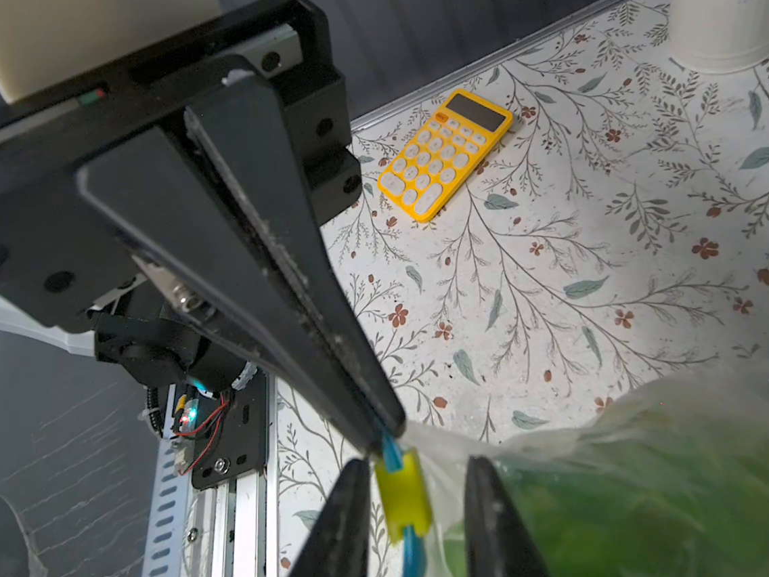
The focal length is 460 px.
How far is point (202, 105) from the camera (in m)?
0.10
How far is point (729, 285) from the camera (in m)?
0.32
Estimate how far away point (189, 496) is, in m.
0.39
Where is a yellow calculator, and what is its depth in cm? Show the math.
Position in the image: (462, 131)
Edge pixels: (398, 205), (488, 101)
Span in pixels = √((488 - 398)² + (205 - 101)²) = 138 px
True span ≈ 13.8 cm
Depth = focal length · true span / span in pixels = 460 · 13.8 / 138 = 46.0 cm
